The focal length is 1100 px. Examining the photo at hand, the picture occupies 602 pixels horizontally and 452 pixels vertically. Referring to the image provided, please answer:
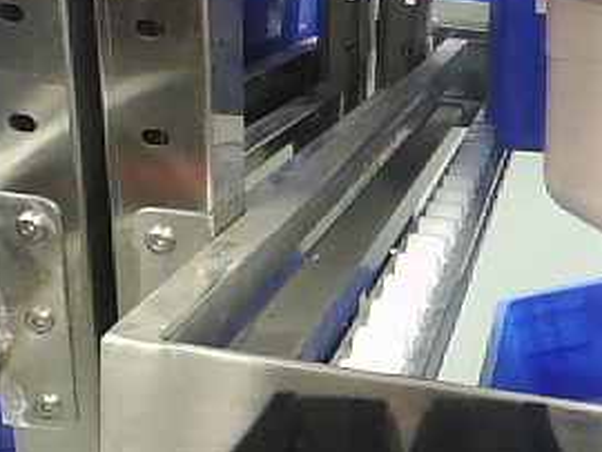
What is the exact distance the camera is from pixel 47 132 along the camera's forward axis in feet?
1.54

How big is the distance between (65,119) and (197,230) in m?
0.07

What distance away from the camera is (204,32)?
44.8 cm

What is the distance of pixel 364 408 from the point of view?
10.8 centimetres

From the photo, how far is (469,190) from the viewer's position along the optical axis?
2.319ft

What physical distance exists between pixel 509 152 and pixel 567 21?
0.830 feet

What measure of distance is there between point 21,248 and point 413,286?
18.5cm

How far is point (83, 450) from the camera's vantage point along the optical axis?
52.8cm

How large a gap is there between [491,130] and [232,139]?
0.44 meters

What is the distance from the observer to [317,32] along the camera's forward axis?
1.03 m

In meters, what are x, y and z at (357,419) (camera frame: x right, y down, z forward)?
(0.005, 0.019, 0.106)

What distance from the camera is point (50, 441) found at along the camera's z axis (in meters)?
0.53

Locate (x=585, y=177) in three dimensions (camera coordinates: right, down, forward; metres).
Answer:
(0.157, -0.027, 0.601)

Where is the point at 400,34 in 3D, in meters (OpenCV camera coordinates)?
(0.098, -0.191, 1.091)

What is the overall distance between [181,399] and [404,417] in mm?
85

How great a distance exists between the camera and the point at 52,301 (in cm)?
50.9

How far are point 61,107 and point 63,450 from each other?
0.555ft

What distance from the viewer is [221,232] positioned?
0.50 metres
